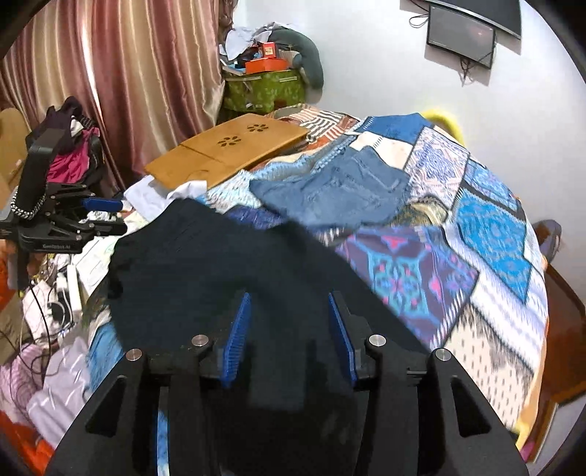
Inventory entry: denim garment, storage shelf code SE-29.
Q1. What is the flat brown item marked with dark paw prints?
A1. A piece of cardboard

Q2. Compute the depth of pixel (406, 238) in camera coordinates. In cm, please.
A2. 29.4 centimeters.

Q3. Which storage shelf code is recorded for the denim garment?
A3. The recorded storage shelf code is SE-29.

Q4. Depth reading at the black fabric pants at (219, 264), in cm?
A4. 23.6 centimeters.

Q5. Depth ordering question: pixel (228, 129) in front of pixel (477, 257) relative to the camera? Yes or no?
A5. No.

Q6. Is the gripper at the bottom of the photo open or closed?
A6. The gripper is open.

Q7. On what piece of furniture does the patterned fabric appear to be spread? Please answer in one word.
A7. Bed

